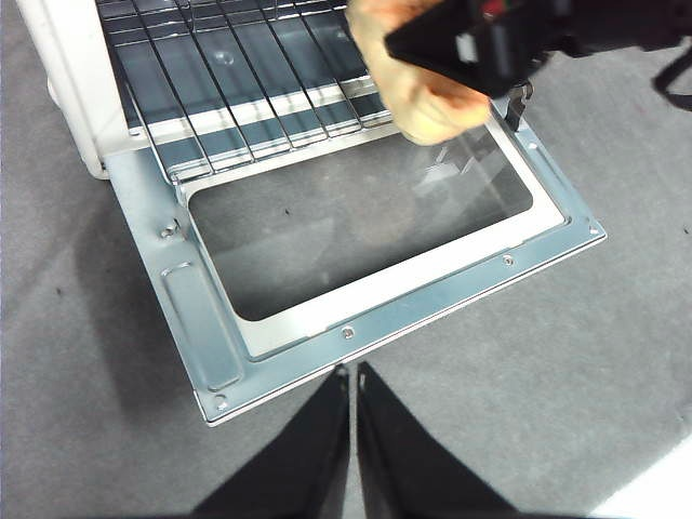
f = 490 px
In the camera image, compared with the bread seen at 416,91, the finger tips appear lower.
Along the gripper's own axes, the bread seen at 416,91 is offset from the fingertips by 0.035 metres right, 0.064 metres up and 0.176 metres forward.
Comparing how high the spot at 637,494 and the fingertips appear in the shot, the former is lower.
